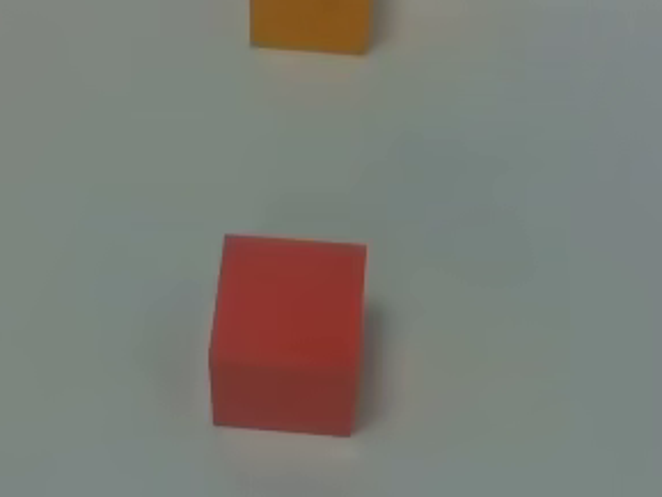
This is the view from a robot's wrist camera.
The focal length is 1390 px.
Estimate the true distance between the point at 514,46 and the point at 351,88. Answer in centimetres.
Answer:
6 centimeters.
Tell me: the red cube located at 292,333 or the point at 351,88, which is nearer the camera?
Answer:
The red cube located at 292,333.
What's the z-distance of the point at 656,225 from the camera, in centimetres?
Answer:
45 centimeters.
